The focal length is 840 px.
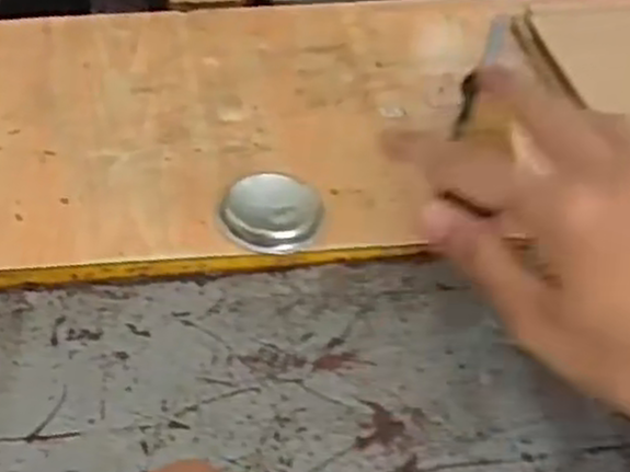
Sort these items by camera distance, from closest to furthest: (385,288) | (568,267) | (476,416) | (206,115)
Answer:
(568,267) < (476,416) < (385,288) < (206,115)

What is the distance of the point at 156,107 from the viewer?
448mm

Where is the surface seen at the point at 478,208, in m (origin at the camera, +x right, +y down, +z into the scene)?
(0.059, -0.010, 0.331)

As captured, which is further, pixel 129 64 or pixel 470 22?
pixel 470 22

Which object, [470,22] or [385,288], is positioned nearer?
[385,288]

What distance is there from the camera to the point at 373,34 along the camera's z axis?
524mm

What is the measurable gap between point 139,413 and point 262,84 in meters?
0.22

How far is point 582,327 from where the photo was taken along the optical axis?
0.30m

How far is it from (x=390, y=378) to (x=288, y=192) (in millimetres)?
102

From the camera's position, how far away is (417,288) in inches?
14.99

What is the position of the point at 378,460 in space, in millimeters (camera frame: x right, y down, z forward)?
(23, 83, 314)

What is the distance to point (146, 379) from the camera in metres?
0.33

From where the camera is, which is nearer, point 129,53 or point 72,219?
point 72,219

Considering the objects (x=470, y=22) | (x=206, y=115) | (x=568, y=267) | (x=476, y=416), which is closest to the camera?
(x=568, y=267)

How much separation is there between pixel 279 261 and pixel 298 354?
5.2cm

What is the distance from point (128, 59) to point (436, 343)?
24.7cm

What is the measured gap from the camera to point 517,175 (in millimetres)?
330

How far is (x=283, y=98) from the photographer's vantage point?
0.47 meters

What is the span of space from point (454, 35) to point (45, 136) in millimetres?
249

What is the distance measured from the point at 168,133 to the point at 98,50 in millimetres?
89

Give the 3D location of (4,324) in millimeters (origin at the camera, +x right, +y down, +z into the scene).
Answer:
(-131, 37, 339)

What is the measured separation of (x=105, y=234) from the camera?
0.37 m

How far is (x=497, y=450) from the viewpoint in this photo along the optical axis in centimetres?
32.3
